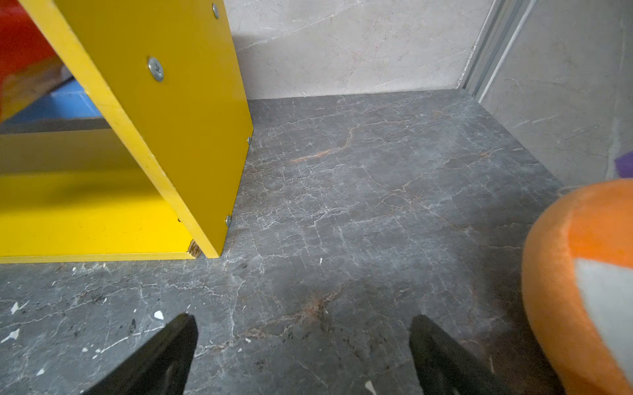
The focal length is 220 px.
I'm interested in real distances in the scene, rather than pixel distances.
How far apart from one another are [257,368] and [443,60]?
19.41 inches

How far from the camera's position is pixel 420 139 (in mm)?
296

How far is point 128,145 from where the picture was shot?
0.11 meters

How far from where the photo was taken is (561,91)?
28.1 cm

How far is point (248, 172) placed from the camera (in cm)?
27.3

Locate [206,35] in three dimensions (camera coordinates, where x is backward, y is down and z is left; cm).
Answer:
(-18.6, -12.7, 8.0)

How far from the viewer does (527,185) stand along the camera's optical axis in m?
0.23

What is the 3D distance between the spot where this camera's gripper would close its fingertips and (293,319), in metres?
0.08

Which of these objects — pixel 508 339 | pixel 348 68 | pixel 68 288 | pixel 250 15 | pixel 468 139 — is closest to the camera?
pixel 508 339

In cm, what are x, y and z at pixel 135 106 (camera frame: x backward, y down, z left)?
(-10.7, -4.1, 8.0)

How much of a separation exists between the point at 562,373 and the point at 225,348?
0.642 feet

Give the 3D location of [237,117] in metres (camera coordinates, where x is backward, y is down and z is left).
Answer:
(-0.263, -0.089, 0.077)

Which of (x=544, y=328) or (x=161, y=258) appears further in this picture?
(x=161, y=258)

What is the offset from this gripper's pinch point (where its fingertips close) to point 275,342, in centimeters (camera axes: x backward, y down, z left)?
(-6.1, 4.5, 1.8)

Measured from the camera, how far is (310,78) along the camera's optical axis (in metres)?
0.40

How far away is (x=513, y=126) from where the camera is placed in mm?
347

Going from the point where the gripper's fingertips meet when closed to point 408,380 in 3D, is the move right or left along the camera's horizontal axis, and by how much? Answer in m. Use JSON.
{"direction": "right", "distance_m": 0.068}

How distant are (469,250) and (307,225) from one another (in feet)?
0.47

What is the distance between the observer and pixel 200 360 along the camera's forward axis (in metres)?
0.15

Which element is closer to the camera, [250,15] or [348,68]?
[250,15]

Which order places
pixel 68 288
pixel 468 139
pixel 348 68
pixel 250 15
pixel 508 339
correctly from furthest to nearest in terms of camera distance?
pixel 348 68 → pixel 250 15 → pixel 468 139 → pixel 68 288 → pixel 508 339

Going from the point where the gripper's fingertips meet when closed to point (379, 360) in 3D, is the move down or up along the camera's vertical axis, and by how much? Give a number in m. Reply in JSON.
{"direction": "down", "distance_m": 0.051}

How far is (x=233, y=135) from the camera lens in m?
0.25

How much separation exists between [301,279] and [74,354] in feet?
0.56

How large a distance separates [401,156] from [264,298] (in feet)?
0.73

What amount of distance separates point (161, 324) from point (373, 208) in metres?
0.20
